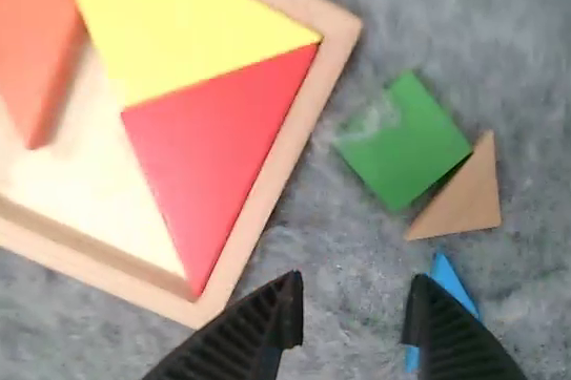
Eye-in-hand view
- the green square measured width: 3.6 centimeters.
